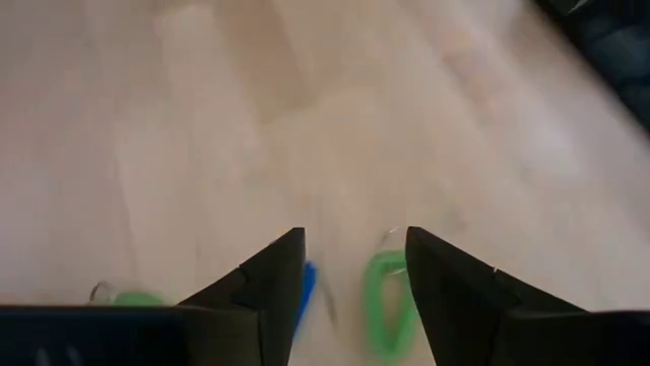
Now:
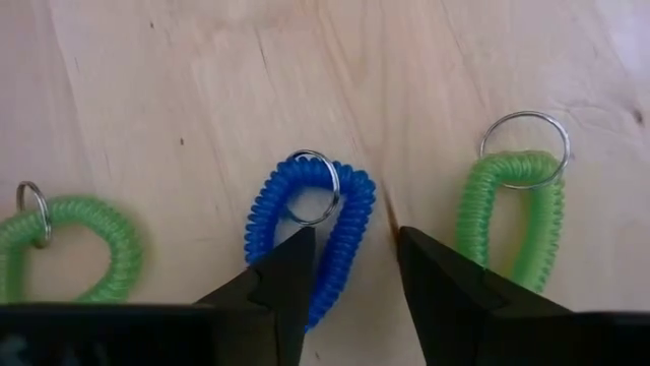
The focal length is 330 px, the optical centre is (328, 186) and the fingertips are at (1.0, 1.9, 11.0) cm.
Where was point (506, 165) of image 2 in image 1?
[389, 259]
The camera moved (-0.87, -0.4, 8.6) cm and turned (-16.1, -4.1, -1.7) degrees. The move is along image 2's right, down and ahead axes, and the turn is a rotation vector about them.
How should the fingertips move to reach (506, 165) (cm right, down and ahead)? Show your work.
Match in image 1: (389, 259)
Lens distortion: small
Without the rotation = (389, 259) rotated by (16.1, 4.1, 1.7) degrees = (411, 168)
Shift in x = 411 − 506 = -95 px
Pixels from centre = 411 − 328 = 83 px
Depth = (focal length × move right − pixels from centre × move ahead) / shift = (330 × (-0.87) − 83 × 8.6) / (-95) = (-287.1 − 713.8) / (-95) = -1000.9 / (-95) = 10.5 cm
Right of the camera = (x − centre x) × depth / focal length = (506 − 328) × 10.5 / 330 = 5.7 cm
Down from the camera = (y − centre y) × depth / focal length = (165 − 186) × 10.5 / 330 = -0.7 cm
Offset = (right, down, depth) − fingertips = (5.7, -0.7, 10.5) − (1.0, 1.9, 11.0) = (4.7, -2.6, -0.5) cm
Between the fingers? no
